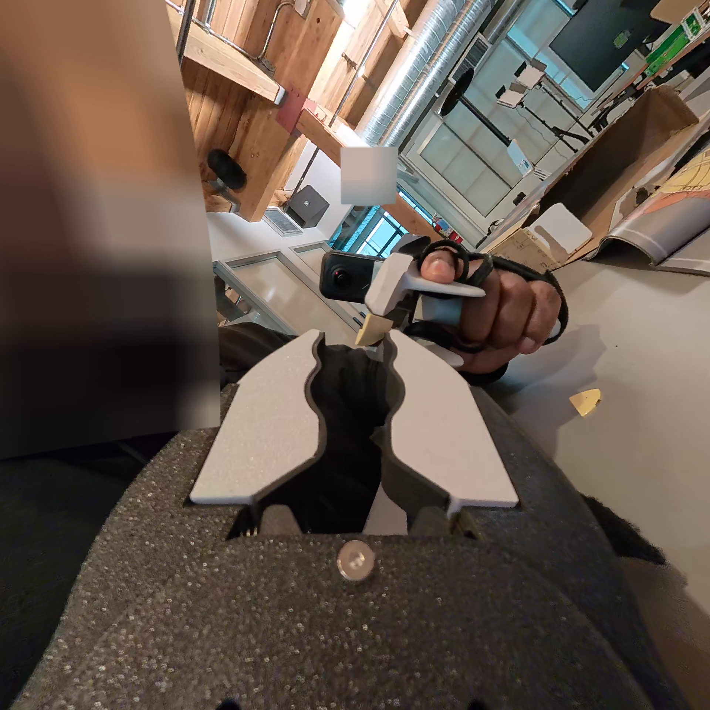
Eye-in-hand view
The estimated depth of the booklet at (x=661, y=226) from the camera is 212 mm.
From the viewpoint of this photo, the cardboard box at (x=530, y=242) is 397 mm away.
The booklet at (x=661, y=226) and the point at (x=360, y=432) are 332 mm apart.
